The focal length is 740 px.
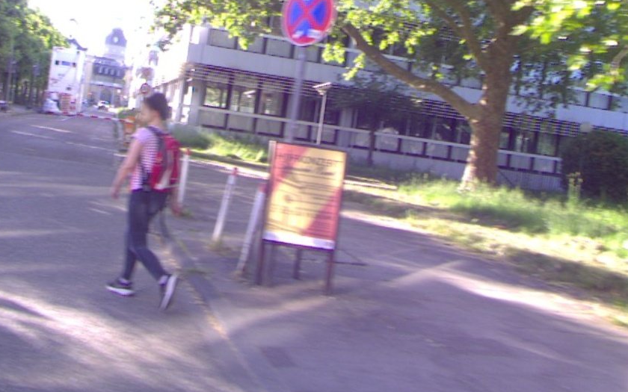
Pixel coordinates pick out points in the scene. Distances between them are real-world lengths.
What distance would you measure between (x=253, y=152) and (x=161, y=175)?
2281cm

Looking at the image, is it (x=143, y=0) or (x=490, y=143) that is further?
(x=143, y=0)

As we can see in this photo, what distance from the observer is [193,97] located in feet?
111

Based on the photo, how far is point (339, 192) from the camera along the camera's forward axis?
6.63 metres

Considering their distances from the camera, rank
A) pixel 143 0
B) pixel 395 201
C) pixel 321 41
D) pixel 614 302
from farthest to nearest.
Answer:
pixel 143 0 > pixel 395 201 > pixel 614 302 > pixel 321 41

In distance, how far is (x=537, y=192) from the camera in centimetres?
3439

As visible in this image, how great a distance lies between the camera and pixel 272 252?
27.6 feet

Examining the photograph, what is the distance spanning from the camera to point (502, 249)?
11085 millimetres

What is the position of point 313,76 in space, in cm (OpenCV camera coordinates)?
(-3, -551, 3487)

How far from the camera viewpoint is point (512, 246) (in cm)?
1101

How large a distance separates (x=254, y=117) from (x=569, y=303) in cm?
2715

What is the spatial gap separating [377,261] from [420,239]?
9.53 feet

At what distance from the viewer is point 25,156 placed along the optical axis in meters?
17.4

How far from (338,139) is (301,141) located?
183cm

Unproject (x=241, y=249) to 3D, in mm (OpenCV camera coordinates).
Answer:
(-826, 574, 8329)

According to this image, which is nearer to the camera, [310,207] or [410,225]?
[310,207]

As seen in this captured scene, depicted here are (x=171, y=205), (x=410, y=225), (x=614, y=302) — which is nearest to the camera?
(x=171, y=205)

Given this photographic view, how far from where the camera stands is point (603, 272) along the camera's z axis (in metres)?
9.65

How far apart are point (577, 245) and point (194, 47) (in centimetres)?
2416

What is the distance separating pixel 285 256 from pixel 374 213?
22.4 feet

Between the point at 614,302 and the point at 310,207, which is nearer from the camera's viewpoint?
the point at 310,207

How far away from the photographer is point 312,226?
665cm

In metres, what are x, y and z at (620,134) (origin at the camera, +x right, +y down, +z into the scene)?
(15.93, -3.17, 39.43)
